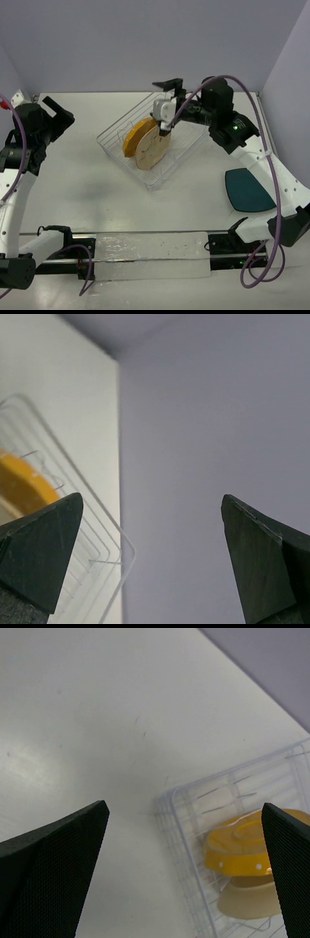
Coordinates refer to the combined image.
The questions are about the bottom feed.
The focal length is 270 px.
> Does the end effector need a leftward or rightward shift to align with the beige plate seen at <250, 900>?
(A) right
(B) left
(A)
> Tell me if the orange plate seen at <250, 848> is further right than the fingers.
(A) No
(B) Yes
(B)
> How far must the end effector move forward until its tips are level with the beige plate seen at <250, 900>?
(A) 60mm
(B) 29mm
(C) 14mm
(C)
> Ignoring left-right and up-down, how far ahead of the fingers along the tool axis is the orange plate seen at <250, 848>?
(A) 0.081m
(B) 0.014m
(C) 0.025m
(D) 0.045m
(A)
